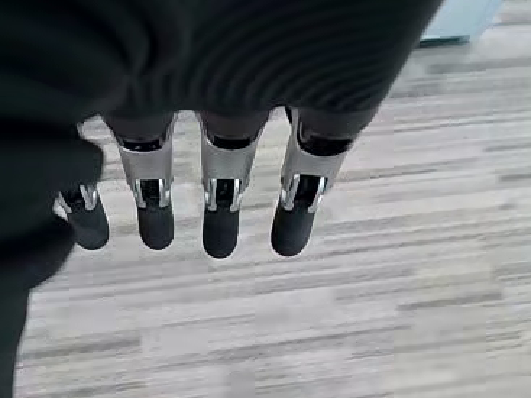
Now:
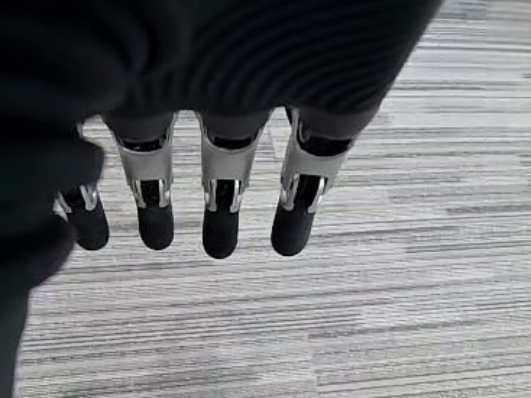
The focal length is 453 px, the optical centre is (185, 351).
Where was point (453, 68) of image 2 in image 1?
[403, 152]
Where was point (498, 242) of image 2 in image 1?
[457, 338]
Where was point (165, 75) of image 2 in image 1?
on the gripper
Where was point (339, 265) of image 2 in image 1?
[280, 377]
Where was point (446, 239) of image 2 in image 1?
[398, 339]
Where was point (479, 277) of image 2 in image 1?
[437, 379]
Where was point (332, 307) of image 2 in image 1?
out of view
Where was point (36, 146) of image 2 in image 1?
on the gripper
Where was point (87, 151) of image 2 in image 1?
on the gripper
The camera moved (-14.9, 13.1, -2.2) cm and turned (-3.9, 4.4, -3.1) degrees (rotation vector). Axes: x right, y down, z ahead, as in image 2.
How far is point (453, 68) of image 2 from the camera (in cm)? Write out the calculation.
Same point in image 1: (403, 152)
Lens distortion: small
Without the rotation = (403, 152) rotated by (3.9, -4.4, 3.1) degrees = (379, 133)
Disparity in x = 379 − 453 = -74 px
Pixels from centre = 379 − 185 = 194 px
Depth = (focal length × move right − pixels from centre × move ahead) ÷ disparity = (453 × (-14.9) − 194 × (-2.2)) ÷ (-74) = (-6749.7 − (-426.8)) ÷ (-74) = -6322.9 ÷ (-74) = 85.4 cm
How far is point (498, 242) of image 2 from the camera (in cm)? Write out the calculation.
Same point in image 1: (457, 338)
Lens distortion: small
Without the rotation = (457, 338) rotated by (3.9, -4.4, 3.1) degrees = (414, 321)
Disparity in x = 414 − 498 = -84 px
Pixels from centre = 414 − 185 = 229 px
Depth = (focal length × move right − pixels from centre × move ahead) ÷ disparity = (453 × (-14.9) − 229 × (-2.2)) ÷ (-84) = (-6749.7 − (-503.8)) ÷ (-84) = -6245.9 ÷ (-84) = 74.4 cm
